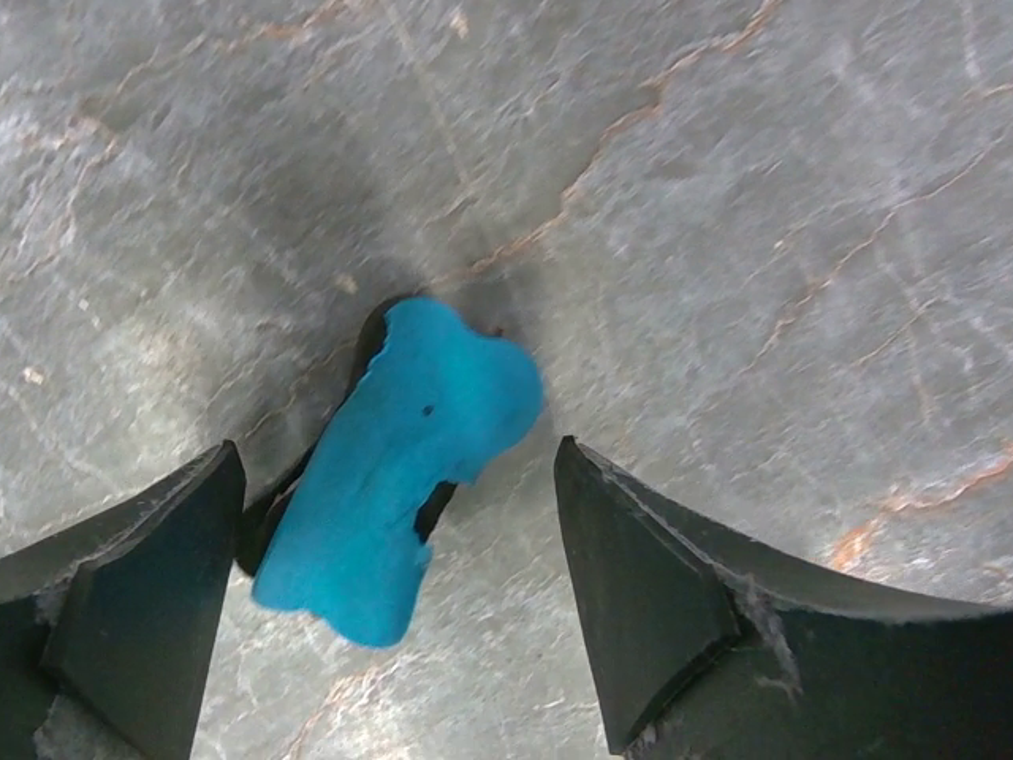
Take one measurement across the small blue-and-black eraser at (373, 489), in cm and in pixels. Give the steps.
Actual size: about 6.8 cm
Endpoints: (299, 611), (473, 330)
Size in pixels = sqrt((473 - 299)^2 + (611 - 330)^2) = 331 px
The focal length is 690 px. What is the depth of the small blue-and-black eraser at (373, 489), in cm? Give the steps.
Depth = focal length * actual size / size in pixels = 690 * 6.8 / 331 = 14.2 cm
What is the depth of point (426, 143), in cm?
14.4
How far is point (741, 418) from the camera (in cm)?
16.3
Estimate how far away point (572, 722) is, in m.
0.181
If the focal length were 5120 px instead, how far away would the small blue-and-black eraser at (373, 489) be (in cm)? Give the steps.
Depth = focal length * actual size / size in pixels = 5120 * 6.8 / 331 = 105.2 cm
